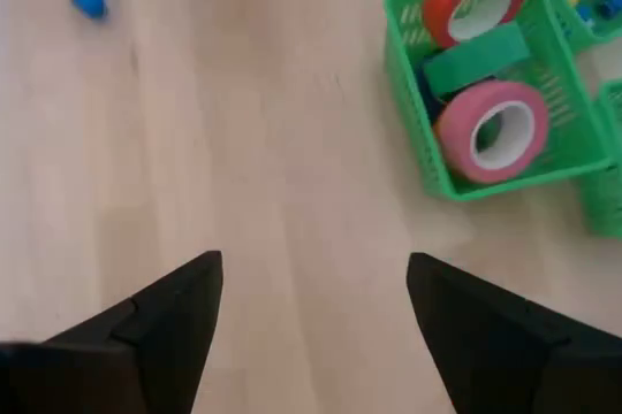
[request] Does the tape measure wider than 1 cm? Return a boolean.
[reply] True
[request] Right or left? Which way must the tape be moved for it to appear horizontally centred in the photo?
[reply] Left.
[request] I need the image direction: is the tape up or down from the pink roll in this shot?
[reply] Up.
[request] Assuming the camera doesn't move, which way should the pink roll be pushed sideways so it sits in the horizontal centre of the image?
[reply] Left.
